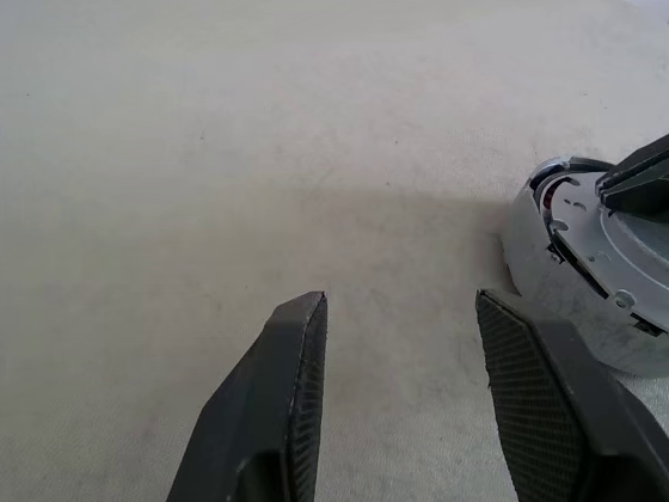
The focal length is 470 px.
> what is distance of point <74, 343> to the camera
13.9 centimetres
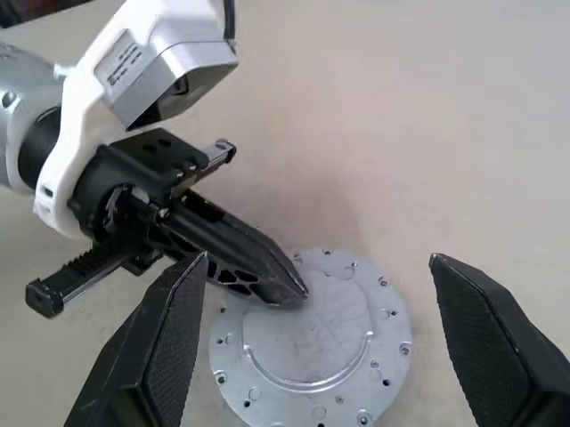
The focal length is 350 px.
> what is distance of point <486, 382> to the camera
7.2 centimetres
